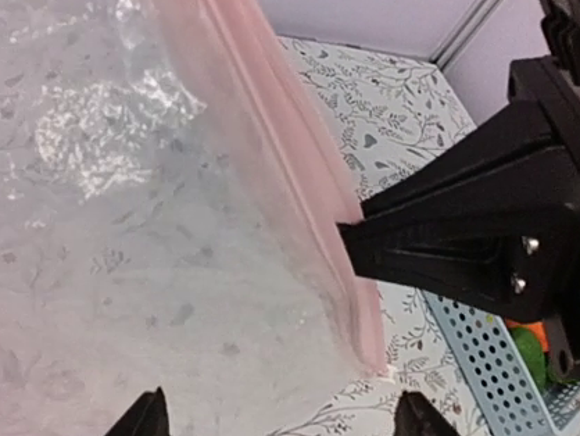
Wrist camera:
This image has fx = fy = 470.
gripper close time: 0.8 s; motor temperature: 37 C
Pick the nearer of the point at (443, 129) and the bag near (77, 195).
the bag near (77, 195)
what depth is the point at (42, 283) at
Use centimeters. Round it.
34 cm
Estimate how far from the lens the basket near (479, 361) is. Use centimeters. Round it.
45 cm
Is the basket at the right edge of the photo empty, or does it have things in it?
It has things in it
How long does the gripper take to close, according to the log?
The gripper takes 0.8 s to close.
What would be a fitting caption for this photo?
A black robotic gripper at the pink-striped edge of a clear plastic bag on a leaf-patterned surface.
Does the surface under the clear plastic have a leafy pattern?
Yes, it does
